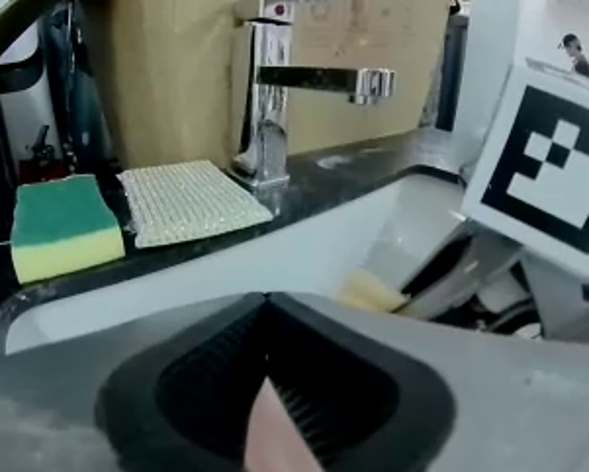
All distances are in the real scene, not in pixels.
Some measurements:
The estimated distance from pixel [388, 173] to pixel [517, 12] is 130.3 centimeters.
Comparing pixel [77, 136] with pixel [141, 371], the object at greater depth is pixel [77, 136].
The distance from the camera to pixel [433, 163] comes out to 37.9 centimeters.
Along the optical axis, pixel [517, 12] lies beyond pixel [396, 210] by 50.7 centimeters.
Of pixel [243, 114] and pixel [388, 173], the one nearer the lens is pixel [243, 114].
